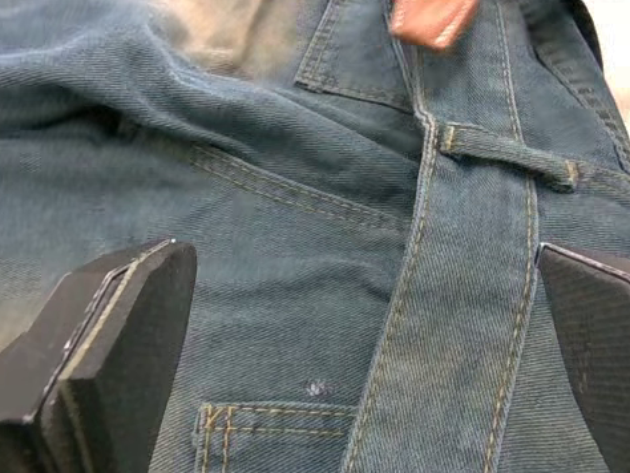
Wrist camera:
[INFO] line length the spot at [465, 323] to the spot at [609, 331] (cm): 7.8
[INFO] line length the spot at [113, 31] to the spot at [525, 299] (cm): 15.7
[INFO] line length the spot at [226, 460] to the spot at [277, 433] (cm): 1.6
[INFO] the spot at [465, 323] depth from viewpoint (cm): 15.7
